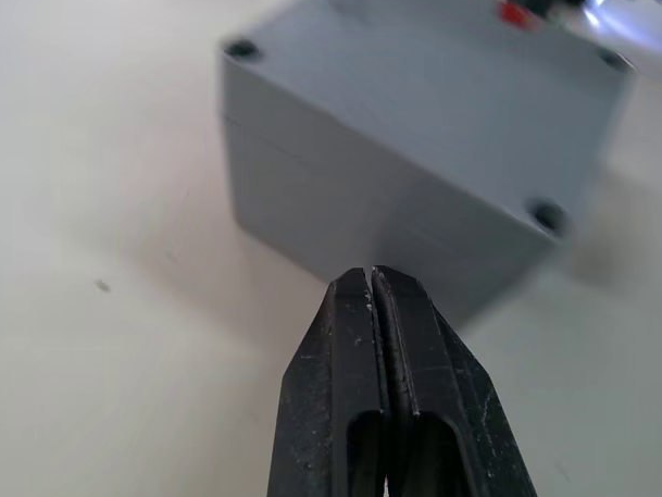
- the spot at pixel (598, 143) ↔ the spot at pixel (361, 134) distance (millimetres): 51
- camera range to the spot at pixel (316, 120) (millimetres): 85
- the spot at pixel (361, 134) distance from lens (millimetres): 81
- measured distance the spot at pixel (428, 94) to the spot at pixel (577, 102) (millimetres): 36
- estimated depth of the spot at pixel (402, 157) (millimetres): 78
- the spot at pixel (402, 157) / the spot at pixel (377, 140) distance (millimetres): 6
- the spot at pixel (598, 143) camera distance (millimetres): 89
